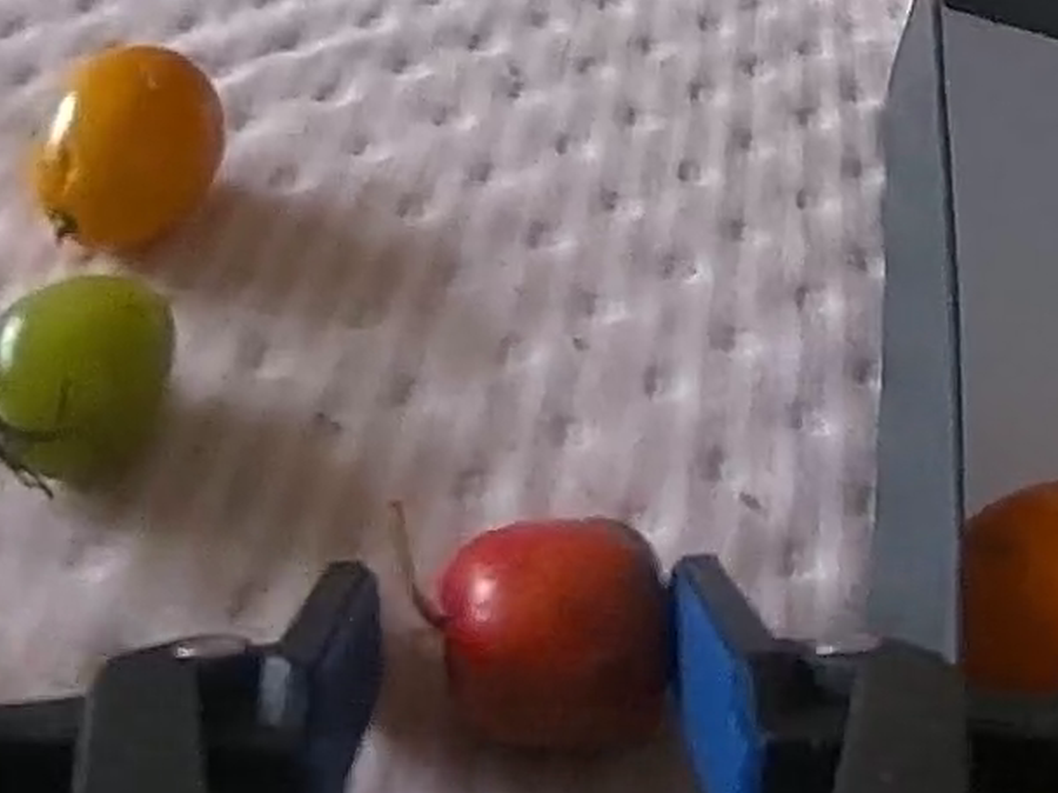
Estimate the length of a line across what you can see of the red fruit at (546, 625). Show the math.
Physical size ≈ 3.0 cm
Endpoints: (543, 519), (551, 753)
Size in pixels = √((551 - 543)² + (753 - 519)²) = 234 px
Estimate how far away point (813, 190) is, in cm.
26.2
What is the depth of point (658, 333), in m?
0.22
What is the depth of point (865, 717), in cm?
8.3
